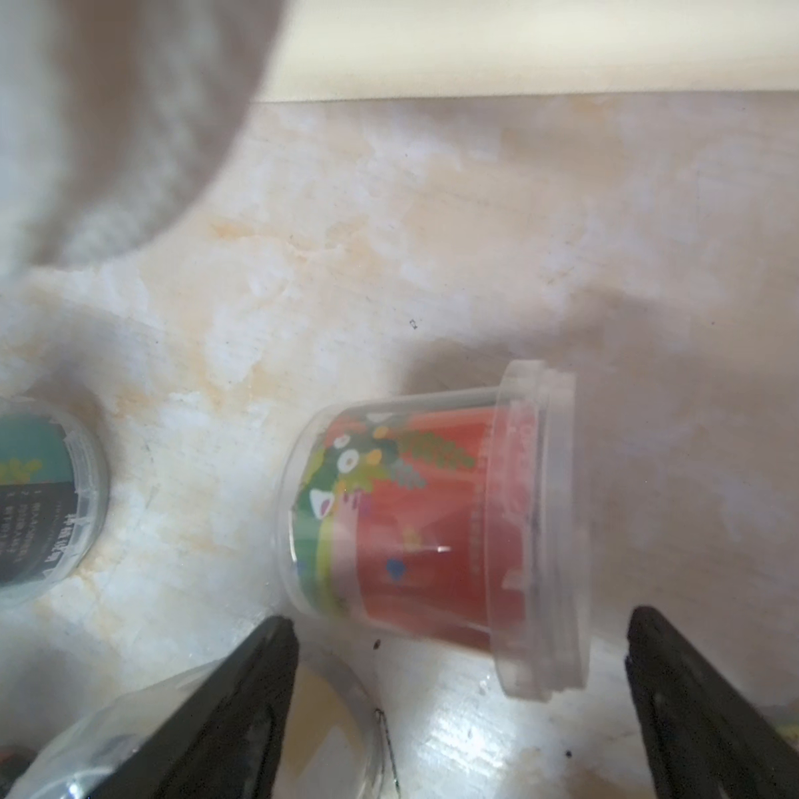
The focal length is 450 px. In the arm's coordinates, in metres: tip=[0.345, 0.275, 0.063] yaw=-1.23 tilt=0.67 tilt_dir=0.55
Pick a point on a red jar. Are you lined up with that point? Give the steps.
Red jar: at (440, 533)
Where the gripper would land if it went straight down: (492, 591)
Offset right in the image ~ -0.005 m
Offset up in the image ~ 0.021 m
Image right, in the arm's axes = (cos(yaw), sin(yaw)) = (cos(-1.23), sin(-1.23)) = (0.334, -0.942)
Image up, in the arm's axes = (-sin(yaw), cos(yaw)) = (0.942, 0.334)
Move = offset right * image right + offset up * image up = -0.005 * (0.334, -0.942) + 0.021 * (0.942, 0.334) = (0.018, 0.012) m
Goal = tip + move = (0.345, 0.275) + (0.018, 0.012) = (0.363, 0.287) m
Distance to move = sqrt(0.018**2 + 0.012**2) = 0.022 m
Lined up (within 0.02 m)? 0.022 >= 0.02, so no
